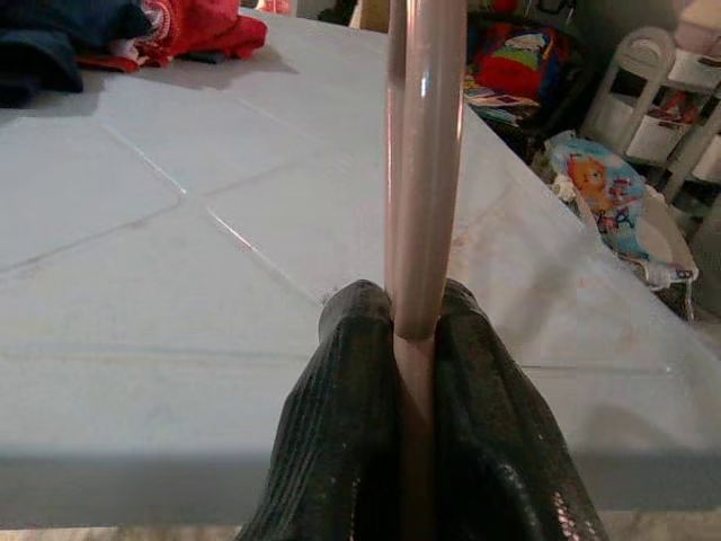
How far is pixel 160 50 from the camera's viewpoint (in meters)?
0.386

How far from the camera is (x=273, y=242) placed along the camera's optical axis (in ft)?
0.738

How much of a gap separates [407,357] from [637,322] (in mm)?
201

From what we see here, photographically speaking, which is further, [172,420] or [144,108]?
[144,108]

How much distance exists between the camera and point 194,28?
0.405 meters

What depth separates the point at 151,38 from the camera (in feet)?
1.235

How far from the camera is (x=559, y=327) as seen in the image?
21.0 cm

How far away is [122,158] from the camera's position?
0.860ft

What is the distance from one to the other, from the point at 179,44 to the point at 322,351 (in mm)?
419

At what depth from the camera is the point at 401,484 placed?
0.067 m

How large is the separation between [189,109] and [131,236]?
0.167m

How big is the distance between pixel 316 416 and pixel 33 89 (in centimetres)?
34.0

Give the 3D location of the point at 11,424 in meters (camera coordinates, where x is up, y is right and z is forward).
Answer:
(-0.044, -0.099, 0.127)

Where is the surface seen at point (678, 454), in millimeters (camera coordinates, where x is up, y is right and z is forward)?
(-69, 117, 168)

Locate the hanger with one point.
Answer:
[425,159]

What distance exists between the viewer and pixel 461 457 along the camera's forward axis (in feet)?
0.196

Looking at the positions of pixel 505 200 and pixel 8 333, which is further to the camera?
pixel 505 200
